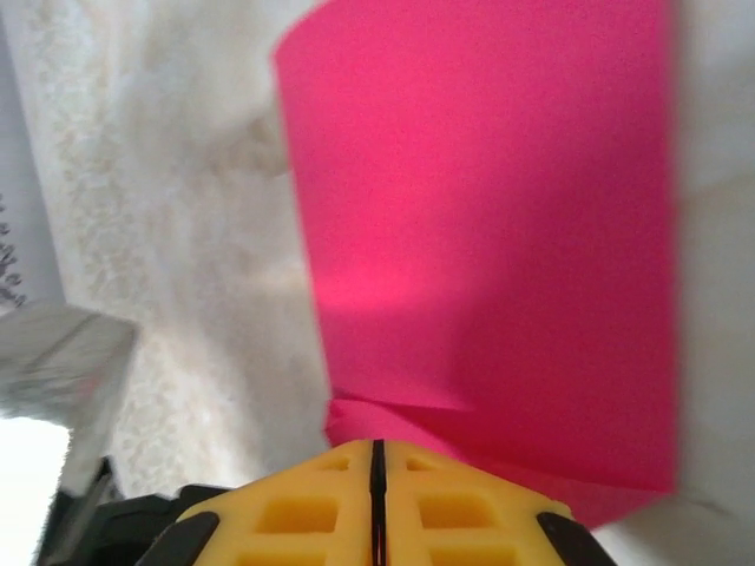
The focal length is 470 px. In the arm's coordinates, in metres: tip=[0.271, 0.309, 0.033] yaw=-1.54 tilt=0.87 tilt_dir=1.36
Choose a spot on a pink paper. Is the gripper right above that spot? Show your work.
Pink paper: at (478, 142)
Going straight down, the gripper lands at: (454, 422)
Error right in the image ≈ 0.002 m
Error up in the image ≈ 0.062 m
Image right, in the arm's axes = (cos(yaw), sin(yaw)) = (cos(-1.54), sin(-1.54)) = (0.031, -1.000)
Image up, in the arm's axes = (-sin(yaw), cos(yaw)) = (1.000, 0.031)
Move = error right × image right + error up × image up = 0.002 × (0.031, -1.000) + 0.062 × (1.000, 0.031) = (0.062, 0.000) m
Target = tip + move = (0.271, 0.309) + (0.062, 0.000) = (0.333, 0.309) m
Length of the move = √(0.062² + 0.000²) = 0.062 m
Lined up (within 0.02 m)? 0.062 ≥ 0.02, so no
